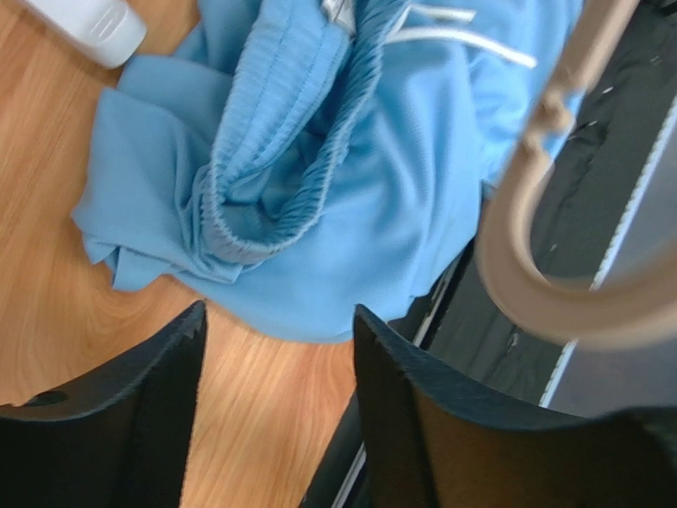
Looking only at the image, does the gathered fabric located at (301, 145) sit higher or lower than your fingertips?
higher

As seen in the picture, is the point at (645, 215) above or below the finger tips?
above

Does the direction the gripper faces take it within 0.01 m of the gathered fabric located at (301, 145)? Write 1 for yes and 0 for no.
0

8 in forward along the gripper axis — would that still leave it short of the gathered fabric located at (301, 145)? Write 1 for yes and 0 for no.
0

